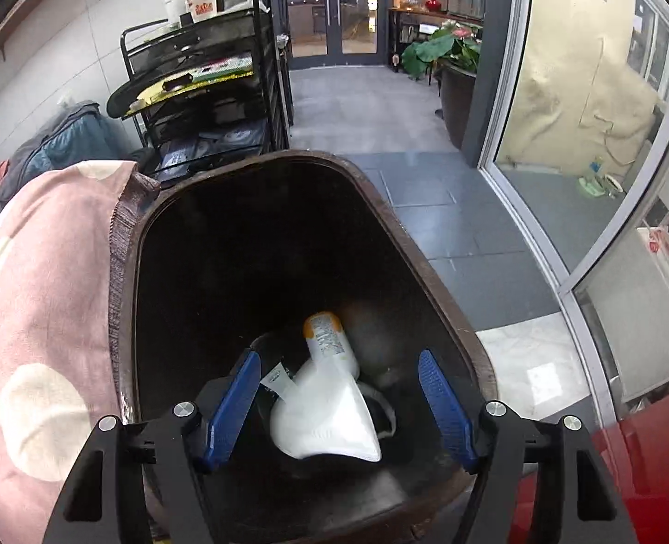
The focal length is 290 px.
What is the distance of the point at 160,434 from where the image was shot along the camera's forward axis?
0.185ft

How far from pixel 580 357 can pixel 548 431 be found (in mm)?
1043

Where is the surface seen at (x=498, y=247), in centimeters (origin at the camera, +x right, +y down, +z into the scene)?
(64.9, -10.3, 99.9)

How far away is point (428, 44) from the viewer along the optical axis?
4.187 feet

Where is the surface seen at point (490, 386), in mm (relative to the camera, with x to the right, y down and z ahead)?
(82, 59, 125)

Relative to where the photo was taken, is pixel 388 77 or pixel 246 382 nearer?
pixel 246 382

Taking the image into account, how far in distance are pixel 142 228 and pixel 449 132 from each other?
6.552 feet

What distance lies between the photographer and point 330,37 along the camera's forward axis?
2.939 meters

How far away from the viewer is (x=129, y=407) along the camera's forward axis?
0.387 ft

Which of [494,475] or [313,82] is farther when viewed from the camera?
[313,82]

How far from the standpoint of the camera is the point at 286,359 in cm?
44.1

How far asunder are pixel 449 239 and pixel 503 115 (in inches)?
27.57

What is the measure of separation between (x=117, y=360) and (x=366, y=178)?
229mm

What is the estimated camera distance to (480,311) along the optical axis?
0.840 m

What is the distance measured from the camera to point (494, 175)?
1.233 meters

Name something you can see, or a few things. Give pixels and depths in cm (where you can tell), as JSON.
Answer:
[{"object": "orange cap", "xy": [329, 341], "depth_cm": 40.1}, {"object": "white face mask", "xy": [336, 413]}]

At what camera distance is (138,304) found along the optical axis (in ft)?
0.550

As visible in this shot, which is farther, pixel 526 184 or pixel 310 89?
pixel 310 89
